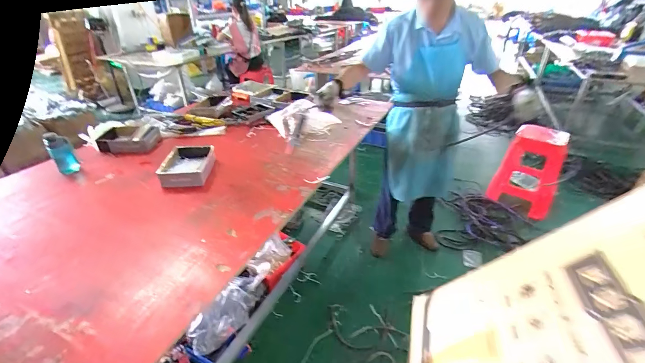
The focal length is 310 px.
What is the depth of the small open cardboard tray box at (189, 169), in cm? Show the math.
Opposite edges: (158, 167), (213, 167)
Actual span ≈ 23.0 cm
Span in the image = 213 - 158 = 55 px
Distance = focal length · actual span / span in the image = 310 · 23.0 / 55 = 129.6 cm
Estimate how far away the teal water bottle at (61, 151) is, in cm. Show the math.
Opposite edges: (51, 132), (72, 174)
Actual span ≈ 20.4 cm
Span in the image = √((72 - 51)² + (174 - 132)²) = 47 px
Distance = focal length · actual span / span in the image = 310 · 20.4 / 47 = 134.6 cm
